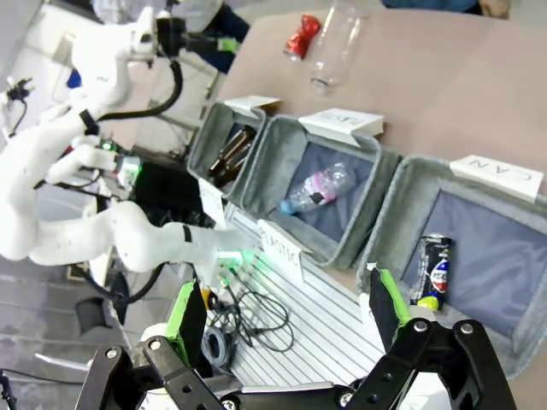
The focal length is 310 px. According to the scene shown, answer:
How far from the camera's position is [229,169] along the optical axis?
812 mm

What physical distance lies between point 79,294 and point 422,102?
14.532 ft

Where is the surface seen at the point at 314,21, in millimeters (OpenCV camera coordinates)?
(105, -496, 708)

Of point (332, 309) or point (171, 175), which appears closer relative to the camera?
point (332, 309)

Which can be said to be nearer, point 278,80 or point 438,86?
point 438,86

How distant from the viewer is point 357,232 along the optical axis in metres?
0.47

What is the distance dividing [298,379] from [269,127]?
25.06 inches

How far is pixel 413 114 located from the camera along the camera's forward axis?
0.51 m

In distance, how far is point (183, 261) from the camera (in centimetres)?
89.3

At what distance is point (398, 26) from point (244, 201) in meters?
0.52

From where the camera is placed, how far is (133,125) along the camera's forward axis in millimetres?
1665

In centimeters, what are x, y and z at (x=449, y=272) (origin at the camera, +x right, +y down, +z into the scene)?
(27.0, 9.3, 42.0)

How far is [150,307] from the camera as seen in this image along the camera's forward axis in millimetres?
2845

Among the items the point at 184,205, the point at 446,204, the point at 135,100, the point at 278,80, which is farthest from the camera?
the point at 184,205

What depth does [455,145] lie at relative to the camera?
44.8 centimetres

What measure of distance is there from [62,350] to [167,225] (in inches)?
123.82

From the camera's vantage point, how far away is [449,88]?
1.525 feet

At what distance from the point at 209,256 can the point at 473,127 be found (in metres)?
0.77

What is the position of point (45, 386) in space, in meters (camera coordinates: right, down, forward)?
(-2.575, 1.979, 2.409)

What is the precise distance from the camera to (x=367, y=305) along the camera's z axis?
1.404 feet

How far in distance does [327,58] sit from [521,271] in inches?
24.29

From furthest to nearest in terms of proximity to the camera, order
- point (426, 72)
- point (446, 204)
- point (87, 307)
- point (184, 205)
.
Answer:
1. point (87, 307)
2. point (184, 205)
3. point (426, 72)
4. point (446, 204)

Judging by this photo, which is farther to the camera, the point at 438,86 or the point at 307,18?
the point at 307,18
